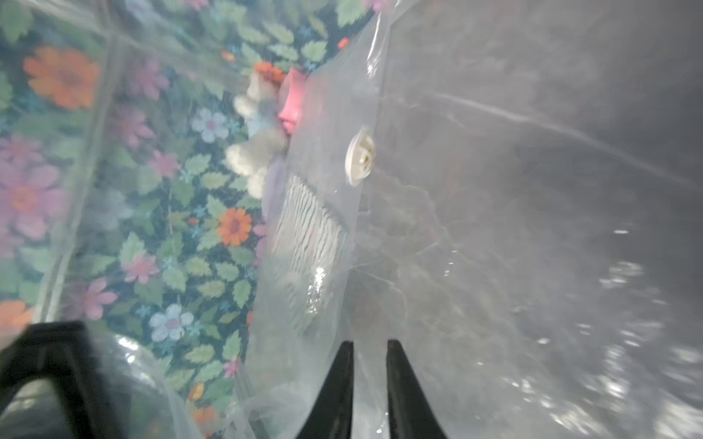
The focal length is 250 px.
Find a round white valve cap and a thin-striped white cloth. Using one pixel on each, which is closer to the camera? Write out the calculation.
Round white valve cap: at (359, 156), depth ~ 36.9 cm
Thin-striped white cloth: at (312, 235), depth ~ 45.2 cm
Depths: 36.9 < 45.2
Closer: round white valve cap
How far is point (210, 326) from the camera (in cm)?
70.1
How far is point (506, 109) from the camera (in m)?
0.204
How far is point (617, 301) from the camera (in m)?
0.138
